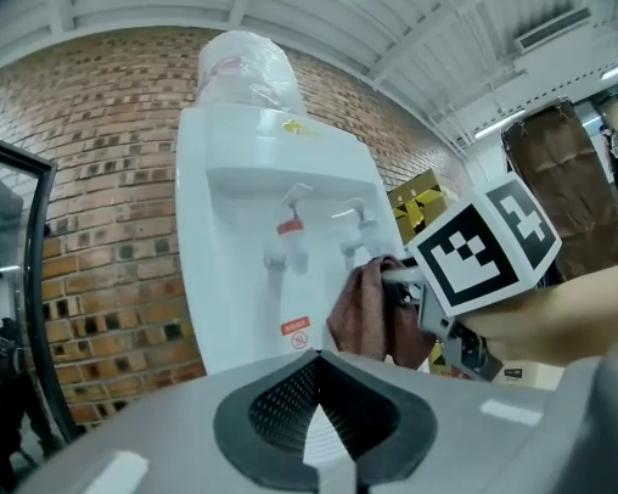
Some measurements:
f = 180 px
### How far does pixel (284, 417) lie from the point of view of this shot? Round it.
Pixel (284, 417) sits about 0.06 meters away.

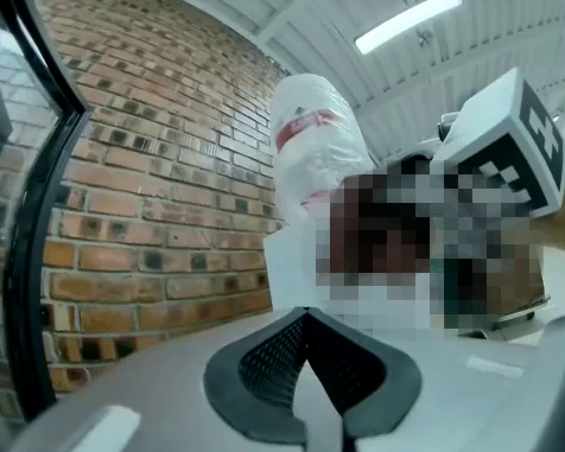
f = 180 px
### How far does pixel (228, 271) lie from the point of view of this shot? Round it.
Pixel (228, 271) sits about 0.48 meters away.

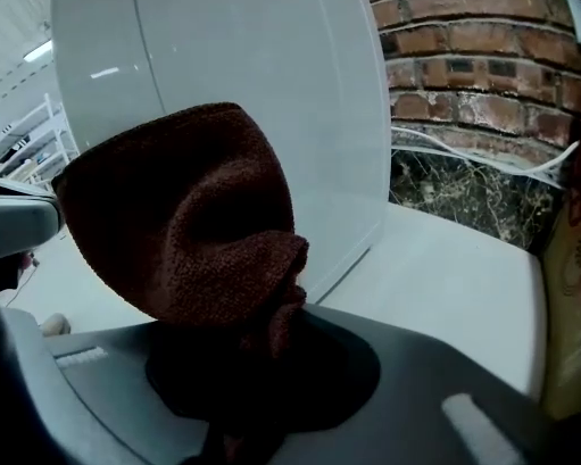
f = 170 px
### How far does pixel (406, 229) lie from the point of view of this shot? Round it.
Pixel (406, 229) sits about 0.29 meters away.

